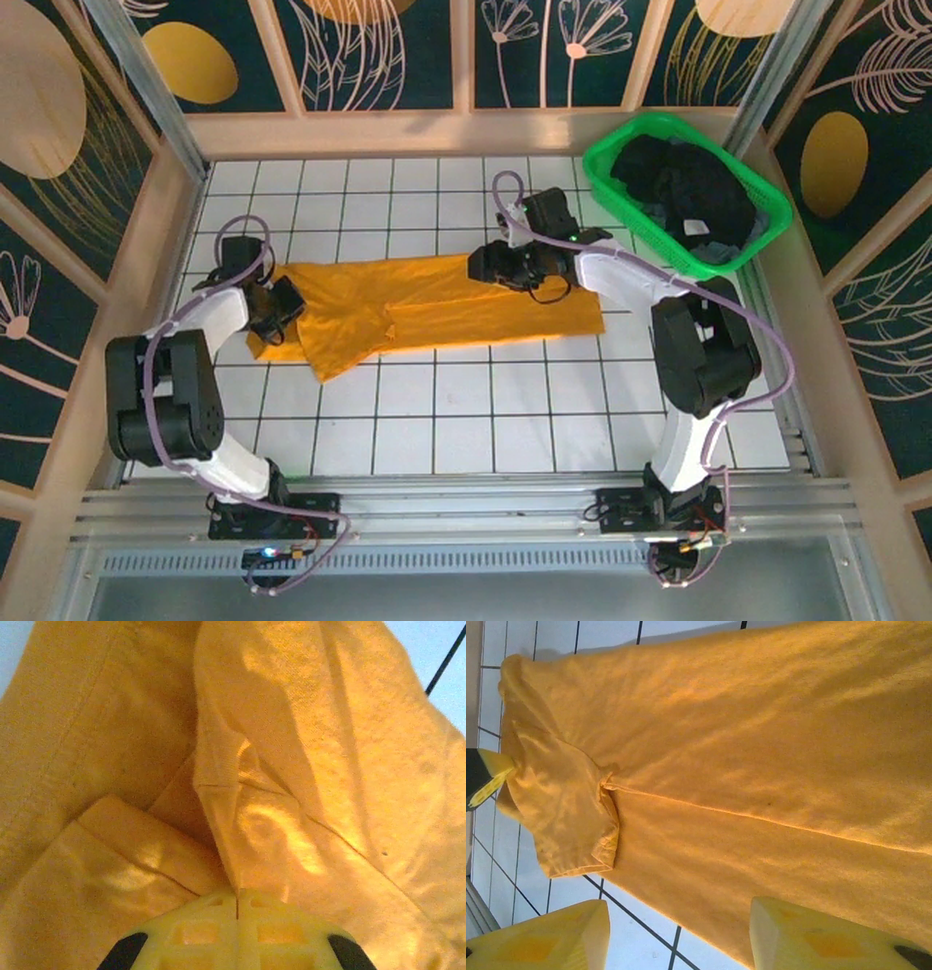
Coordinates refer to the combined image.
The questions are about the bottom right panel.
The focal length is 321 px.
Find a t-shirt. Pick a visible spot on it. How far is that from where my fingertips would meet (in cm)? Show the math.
Where the fingertips would meet: pixel (679, 915), depth: about 9.3 cm
T-shirt: pixel (762, 761), depth: about 18.2 cm
Ahead = object depth - fingertip depth = 18.2 - 9.3 = 8.9 cm
Right of the fingertips: about 4.9 cm
Down from the fingertips: about -5.5 cm
Total distance = sqrt(ahead^2 + right^2 + down^2) = sqrt(8.9^2 + 4.9^2 + (-5.5)^2) = 11.6 cm
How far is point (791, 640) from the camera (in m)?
0.17
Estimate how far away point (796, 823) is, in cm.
16.7
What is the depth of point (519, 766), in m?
0.39
